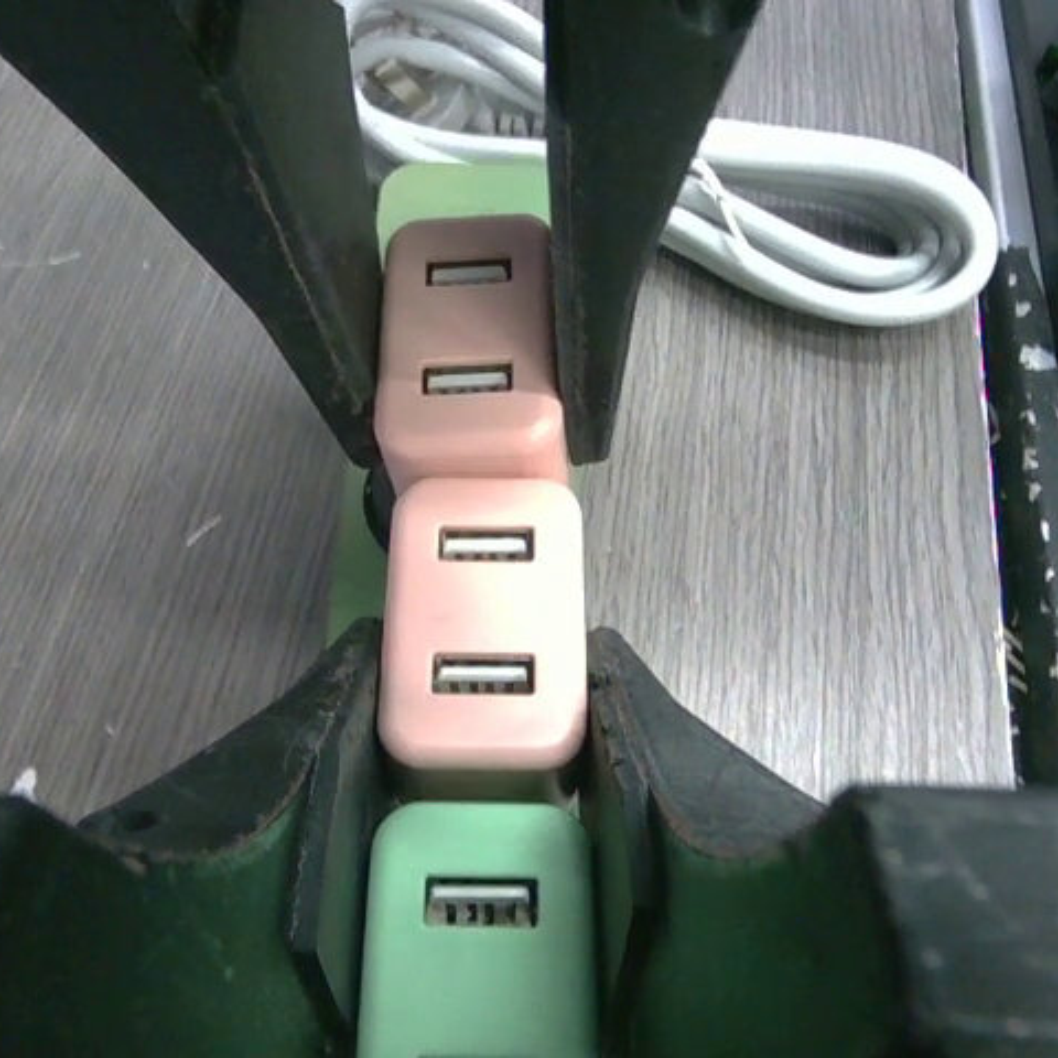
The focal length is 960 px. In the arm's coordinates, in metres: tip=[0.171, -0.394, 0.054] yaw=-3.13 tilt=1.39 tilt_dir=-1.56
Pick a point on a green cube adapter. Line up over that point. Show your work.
Green cube adapter: pixel (479, 882)
Spot straight below the gripper: (479, 649)
Gap right in the image ≈ 0.002 m
Gap up in the image ≈ -0.039 m
Image right, in the arm's axes = (cos(yaw), sin(yaw)) = (cos(-3.13), sin(-3.13)) = (-1.000, -0.012)
Image up, in the arm's axes = (-sin(yaw), cos(yaw)) = (0.012, -1.000)
Move = gap right · image right + gap up · image up = 0.002 · (-1.000, -0.012) + (-0.039) · (0.012, -1.000) = (-0.002, 0.039) m
Target = tip + move = (0.171, -0.394) + (-0.002, 0.039) = (0.169, -0.355) m
Distance to move = √((-0.002)² + 0.039²) = 0.039 m
Lined up already (within 0.02 m)? 0.039 ≥ 0.02, so no
